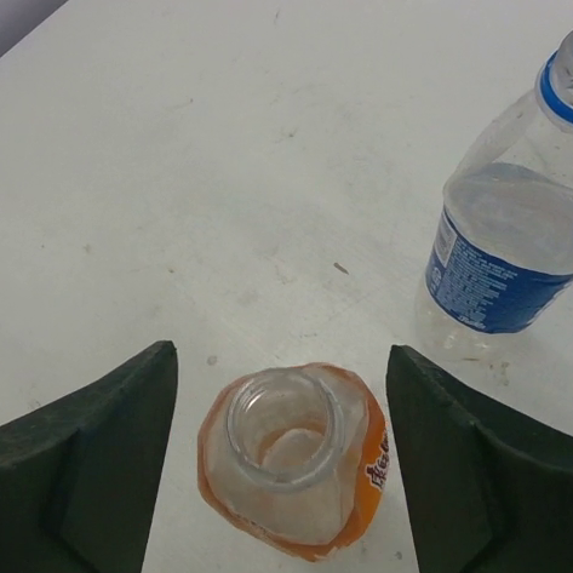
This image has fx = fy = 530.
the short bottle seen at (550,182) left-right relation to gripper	Right.
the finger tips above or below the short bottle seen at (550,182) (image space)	Below.
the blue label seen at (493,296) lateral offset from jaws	10 centimetres to the right.
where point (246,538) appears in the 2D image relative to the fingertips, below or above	Below.
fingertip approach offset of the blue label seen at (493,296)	7 centimetres.
